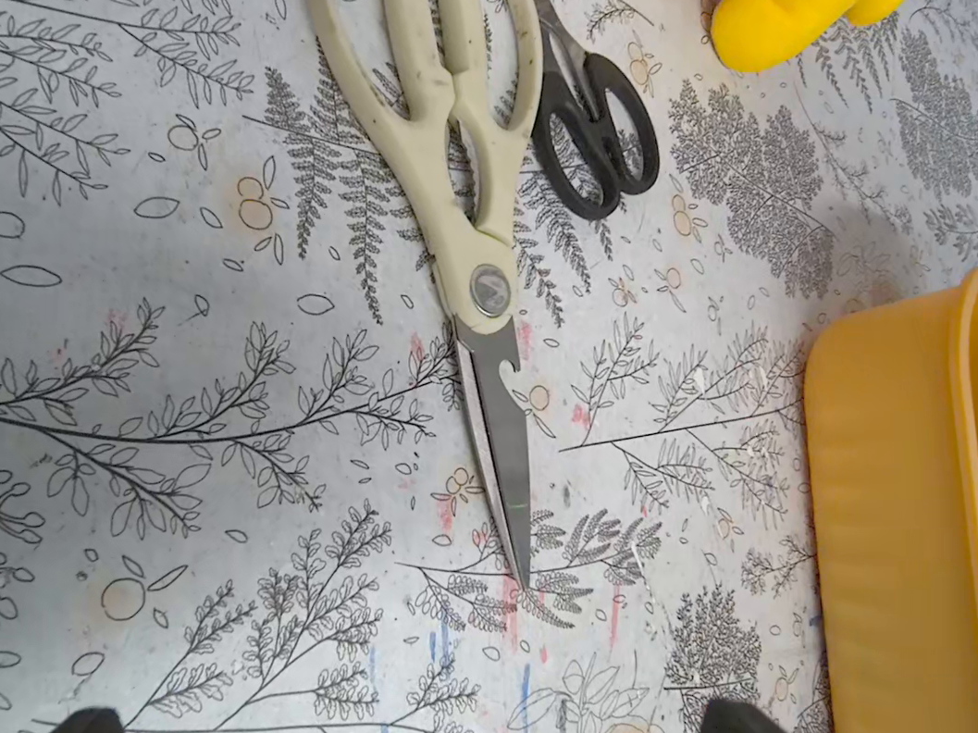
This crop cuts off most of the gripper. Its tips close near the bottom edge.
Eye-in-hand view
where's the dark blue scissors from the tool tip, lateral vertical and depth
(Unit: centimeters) 7.3 to the right / 7.6 up / 19.0 forward
